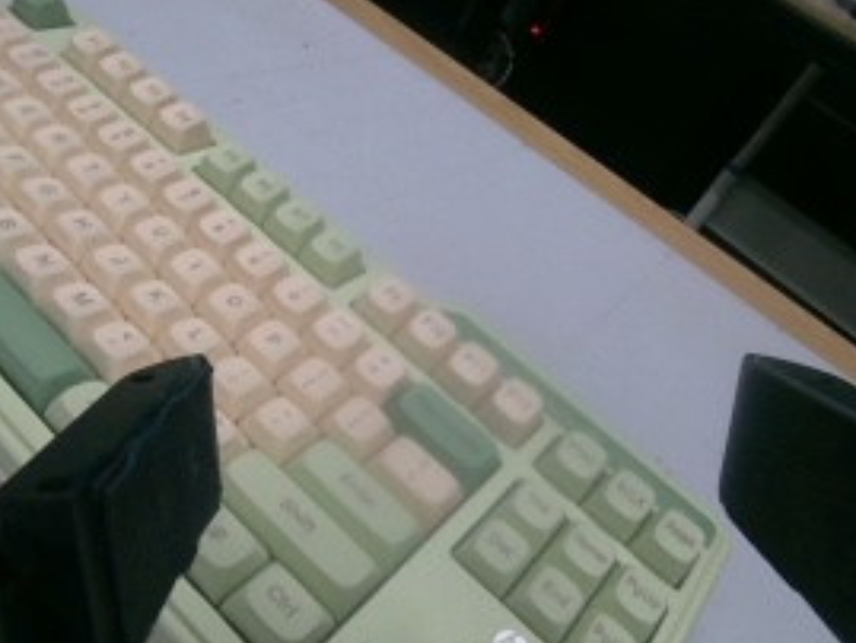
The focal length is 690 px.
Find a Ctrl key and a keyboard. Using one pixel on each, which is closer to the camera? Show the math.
Ctrl key: pixel (278, 619), depth ≈ 16.0 cm
Keyboard: pixel (437, 600), depth ≈ 18.3 cm
Comparison: 16.0 < 18.3
Closer: Ctrl key
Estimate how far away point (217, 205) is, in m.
0.26
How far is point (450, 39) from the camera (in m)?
1.66
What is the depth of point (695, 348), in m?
0.37
